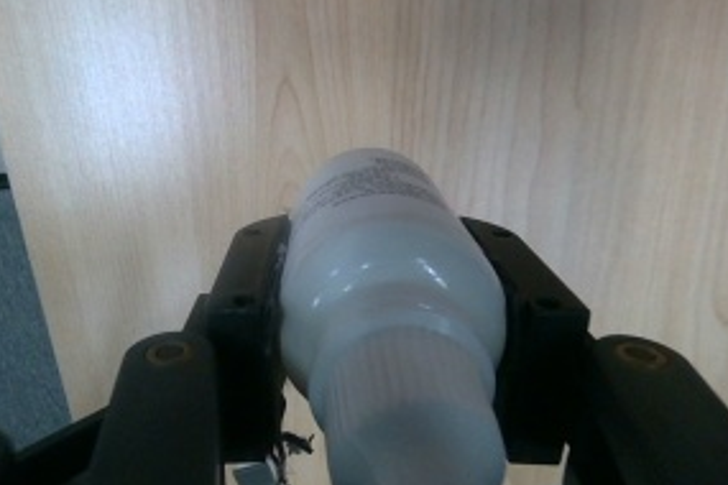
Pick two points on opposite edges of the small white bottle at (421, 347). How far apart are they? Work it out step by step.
Physical span ≈ 3.1 cm
Edges: (282, 347), (501, 347)
Span in the image = 501 − 282 = 219 px
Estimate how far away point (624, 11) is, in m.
0.231
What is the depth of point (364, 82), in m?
0.238
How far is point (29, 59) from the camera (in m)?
0.228
